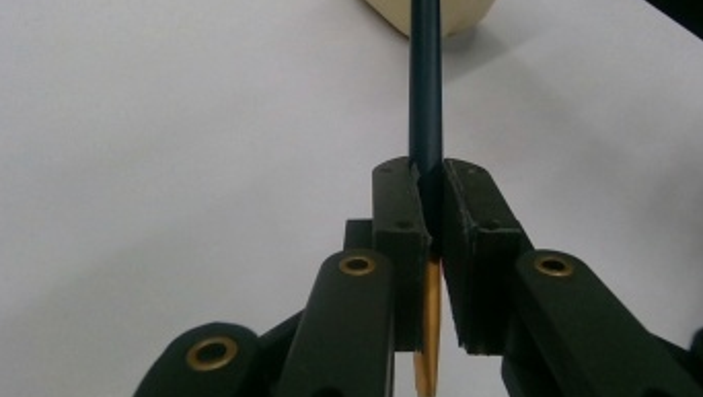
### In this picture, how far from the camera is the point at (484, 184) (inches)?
3.7 in

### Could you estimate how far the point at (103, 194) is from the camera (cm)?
18.4 cm

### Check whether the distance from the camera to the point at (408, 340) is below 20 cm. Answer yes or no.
yes

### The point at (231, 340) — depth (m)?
0.063 m

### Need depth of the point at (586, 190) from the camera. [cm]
25.0 cm

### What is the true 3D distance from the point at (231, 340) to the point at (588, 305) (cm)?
5.1 cm

